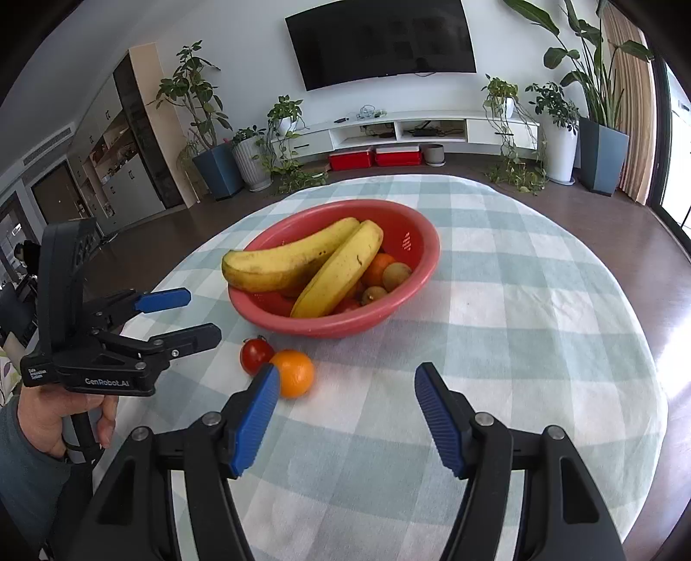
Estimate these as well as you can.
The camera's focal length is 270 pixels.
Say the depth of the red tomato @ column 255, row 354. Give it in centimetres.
around 20.1 centimeters
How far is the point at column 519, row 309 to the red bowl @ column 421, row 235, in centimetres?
around 11.3 centimeters
